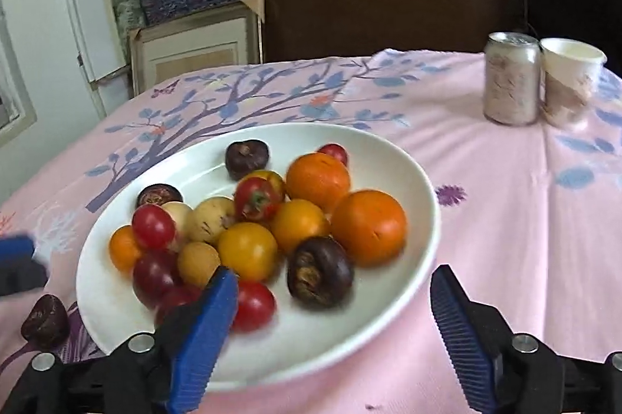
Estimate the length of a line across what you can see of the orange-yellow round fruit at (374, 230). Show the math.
Real size ≈ 4.5 cm
Edge pixels: (347, 196), (395, 256)
Size in the image = √((395 - 347)² + (256 - 196)²) = 77 px
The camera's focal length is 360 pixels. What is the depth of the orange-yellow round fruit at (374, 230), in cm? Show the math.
Depth = focal length · real size / size in the image = 360 · 4.5 / 77 = 21.0 cm
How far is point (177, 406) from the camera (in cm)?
6.0
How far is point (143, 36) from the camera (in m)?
1.306
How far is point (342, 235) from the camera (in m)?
0.208
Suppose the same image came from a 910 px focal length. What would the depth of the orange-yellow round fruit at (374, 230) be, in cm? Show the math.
Depth = focal length · real size / size in the image = 910 · 4.5 / 77 = 53.2 cm
